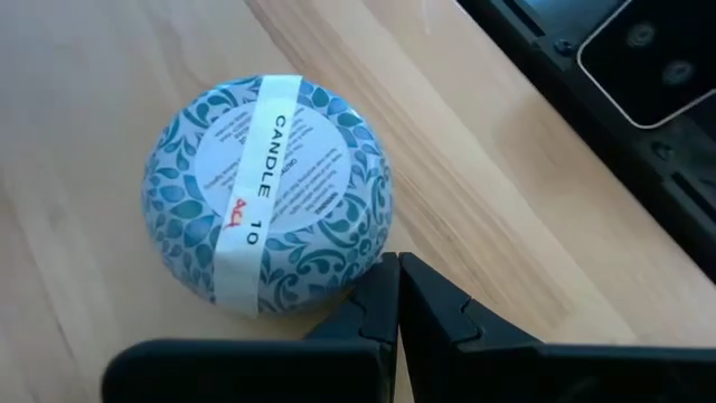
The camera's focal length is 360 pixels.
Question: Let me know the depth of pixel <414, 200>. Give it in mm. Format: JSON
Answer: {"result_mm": 128}

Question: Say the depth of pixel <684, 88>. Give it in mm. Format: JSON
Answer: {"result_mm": 132}

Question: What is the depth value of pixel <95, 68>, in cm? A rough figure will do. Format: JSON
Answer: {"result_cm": 12}

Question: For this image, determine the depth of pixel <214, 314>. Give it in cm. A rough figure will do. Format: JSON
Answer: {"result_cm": 10}

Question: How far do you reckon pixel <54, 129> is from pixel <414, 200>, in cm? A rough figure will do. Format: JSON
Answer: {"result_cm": 12}

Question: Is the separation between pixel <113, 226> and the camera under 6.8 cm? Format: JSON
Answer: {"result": false}

